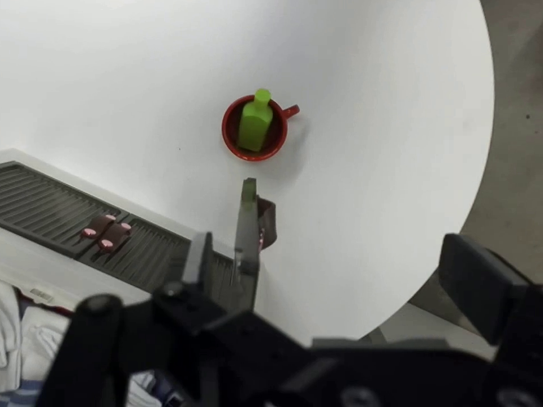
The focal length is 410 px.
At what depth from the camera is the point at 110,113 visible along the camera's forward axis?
65.6 centimetres

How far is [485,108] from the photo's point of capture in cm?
65.6

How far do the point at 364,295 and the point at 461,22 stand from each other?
1.480ft

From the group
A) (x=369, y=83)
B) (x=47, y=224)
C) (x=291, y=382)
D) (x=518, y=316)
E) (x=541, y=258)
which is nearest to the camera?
(x=291, y=382)

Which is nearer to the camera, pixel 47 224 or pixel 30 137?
pixel 47 224

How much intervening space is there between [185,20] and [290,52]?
0.551 feet

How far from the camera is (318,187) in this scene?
0.683m

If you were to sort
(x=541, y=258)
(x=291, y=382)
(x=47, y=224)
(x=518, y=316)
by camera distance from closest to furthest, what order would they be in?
(x=291, y=382), (x=518, y=316), (x=47, y=224), (x=541, y=258)

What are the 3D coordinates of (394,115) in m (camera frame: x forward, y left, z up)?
(0.657, -0.190, 0.137)

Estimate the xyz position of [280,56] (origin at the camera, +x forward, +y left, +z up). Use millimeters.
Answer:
(638, -14, 225)

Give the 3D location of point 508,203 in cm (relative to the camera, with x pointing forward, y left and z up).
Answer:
(157.4, -86.2, 0.1)

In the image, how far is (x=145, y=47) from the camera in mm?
635

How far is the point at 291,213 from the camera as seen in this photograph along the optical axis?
0.694 metres

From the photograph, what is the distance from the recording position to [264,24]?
0.628m

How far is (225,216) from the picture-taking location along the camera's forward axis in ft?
2.282

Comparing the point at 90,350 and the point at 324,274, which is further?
the point at 324,274

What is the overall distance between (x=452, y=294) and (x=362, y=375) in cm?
8.7

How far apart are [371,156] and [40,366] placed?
0.528 metres

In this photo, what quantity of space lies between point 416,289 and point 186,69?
525 mm

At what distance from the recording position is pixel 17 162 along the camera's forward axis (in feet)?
2.045

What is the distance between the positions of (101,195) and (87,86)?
6.93 inches

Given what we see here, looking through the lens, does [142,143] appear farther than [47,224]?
Yes

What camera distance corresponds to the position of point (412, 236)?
70.1cm
